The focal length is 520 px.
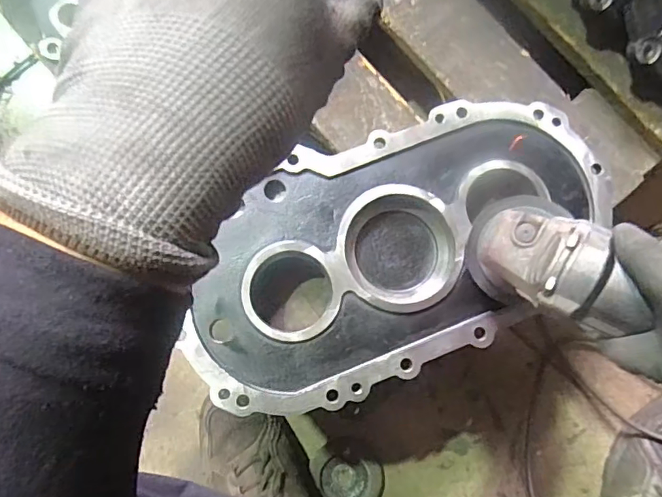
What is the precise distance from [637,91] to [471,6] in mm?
188

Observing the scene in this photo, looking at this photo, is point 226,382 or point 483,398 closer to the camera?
point 226,382

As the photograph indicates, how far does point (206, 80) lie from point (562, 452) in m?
0.647

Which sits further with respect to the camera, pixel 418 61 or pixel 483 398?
pixel 483 398

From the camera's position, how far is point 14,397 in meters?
0.120

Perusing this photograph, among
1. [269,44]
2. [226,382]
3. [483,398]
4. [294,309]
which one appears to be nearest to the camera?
[269,44]

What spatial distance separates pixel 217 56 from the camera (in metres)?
0.141

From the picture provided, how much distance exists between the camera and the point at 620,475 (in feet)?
1.934

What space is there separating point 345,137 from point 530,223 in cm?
20.9

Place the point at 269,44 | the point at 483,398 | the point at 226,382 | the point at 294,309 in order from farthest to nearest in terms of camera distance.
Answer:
the point at 483,398 > the point at 294,309 > the point at 226,382 > the point at 269,44

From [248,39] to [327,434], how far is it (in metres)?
0.562

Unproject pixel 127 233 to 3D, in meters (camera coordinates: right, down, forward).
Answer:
(-0.048, -0.003, 0.124)

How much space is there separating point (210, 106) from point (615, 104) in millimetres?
537

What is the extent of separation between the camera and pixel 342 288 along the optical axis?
467mm

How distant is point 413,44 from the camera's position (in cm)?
53.6

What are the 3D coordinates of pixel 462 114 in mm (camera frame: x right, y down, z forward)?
(125, -127, 496)

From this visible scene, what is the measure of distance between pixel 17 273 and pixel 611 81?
57.0 cm

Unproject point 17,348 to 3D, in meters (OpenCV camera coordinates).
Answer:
(-0.071, 0.022, 0.118)

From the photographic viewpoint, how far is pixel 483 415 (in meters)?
0.636

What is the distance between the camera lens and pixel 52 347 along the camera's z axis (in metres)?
0.120

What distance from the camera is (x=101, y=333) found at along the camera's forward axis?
0.126 m

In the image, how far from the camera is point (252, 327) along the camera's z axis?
45.9 centimetres
